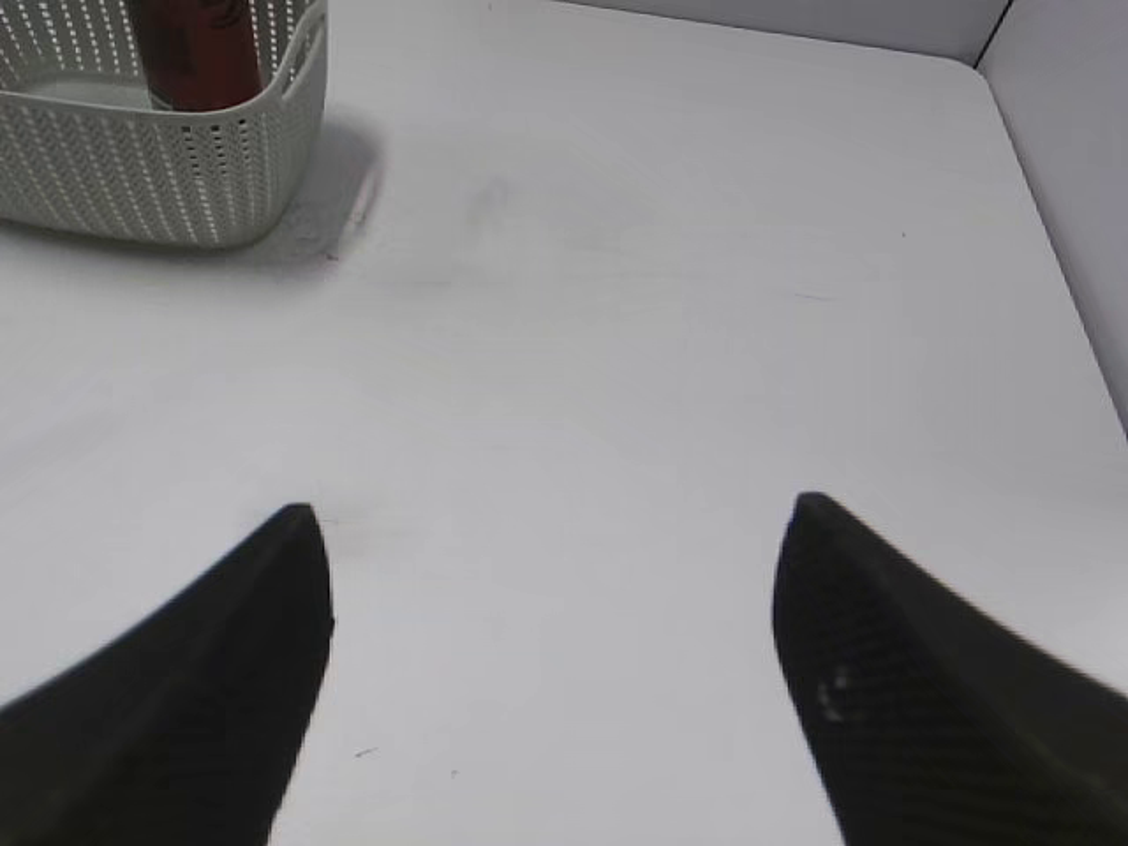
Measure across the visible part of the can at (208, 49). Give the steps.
True size: about 5.2 cm
Edge pixels: (141, 60), (254, 43)
Apparent size = sqrt((254 - 141)^2 + (60 - 43)^2) = 114 px
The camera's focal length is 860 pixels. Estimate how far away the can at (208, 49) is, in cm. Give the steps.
Distance = focal length * true size / apparent size = 860 * 5.2 / 114 = 39.2 cm
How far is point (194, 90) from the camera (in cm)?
41.2
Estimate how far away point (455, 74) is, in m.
0.566
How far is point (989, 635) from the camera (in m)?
0.085
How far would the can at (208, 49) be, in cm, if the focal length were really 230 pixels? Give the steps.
Distance = focal length * true size / apparent size = 230 * 5.2 / 114 = 10.5 cm
